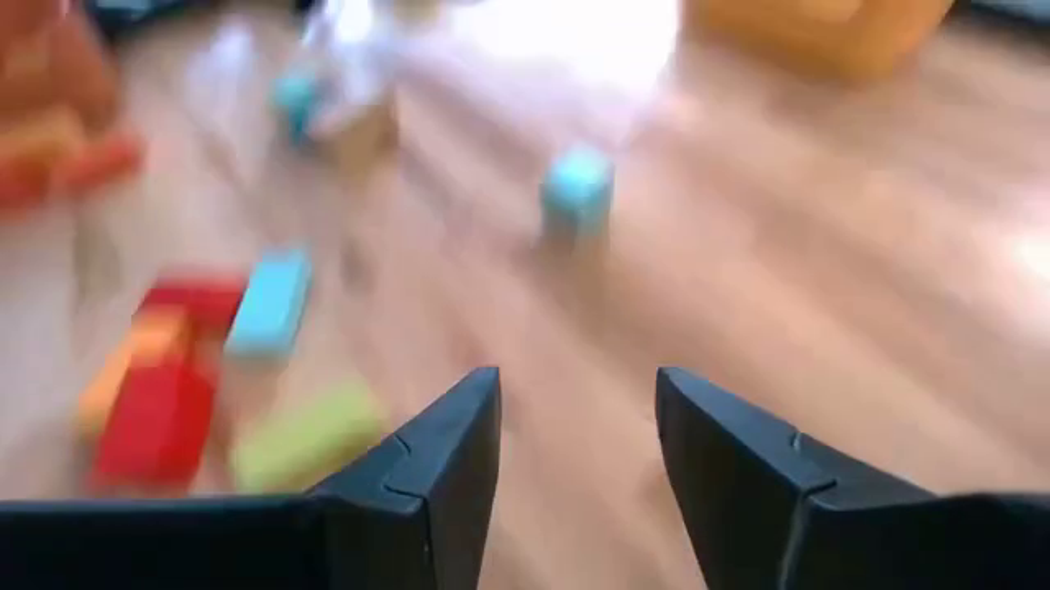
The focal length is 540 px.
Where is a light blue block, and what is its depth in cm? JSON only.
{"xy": [268, 318], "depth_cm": 28.5}
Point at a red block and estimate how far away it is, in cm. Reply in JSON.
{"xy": [155, 435], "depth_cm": 23.8}
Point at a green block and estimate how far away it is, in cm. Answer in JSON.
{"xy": [301, 448], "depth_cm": 24.4}
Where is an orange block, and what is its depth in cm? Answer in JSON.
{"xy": [158, 338], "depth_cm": 28.5}
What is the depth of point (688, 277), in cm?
29.4
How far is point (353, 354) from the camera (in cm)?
28.6
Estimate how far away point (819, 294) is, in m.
0.28
